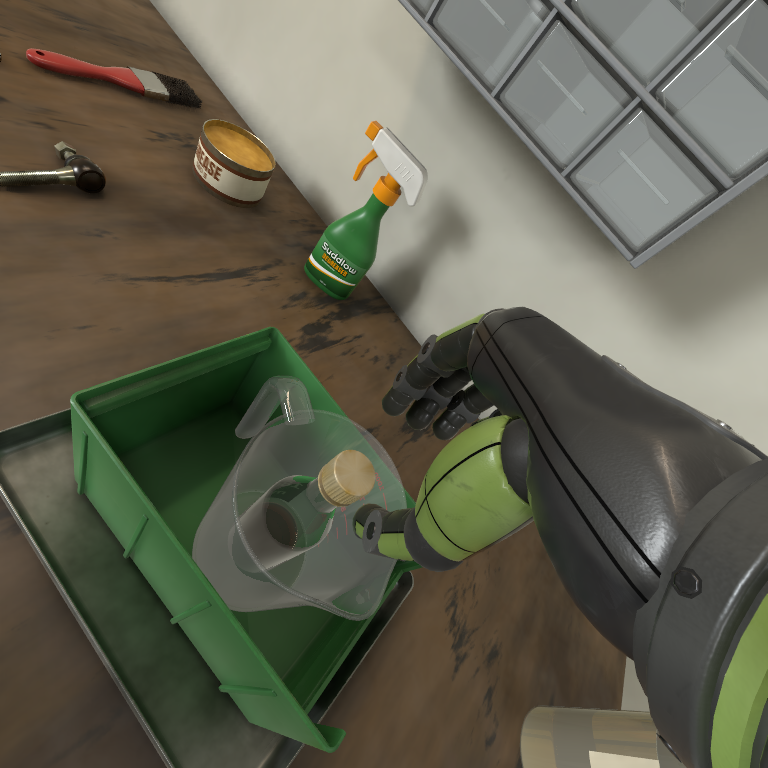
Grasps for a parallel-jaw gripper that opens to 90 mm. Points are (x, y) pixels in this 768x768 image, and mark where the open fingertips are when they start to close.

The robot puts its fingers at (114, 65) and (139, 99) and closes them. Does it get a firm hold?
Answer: Yes

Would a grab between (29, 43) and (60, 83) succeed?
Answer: No

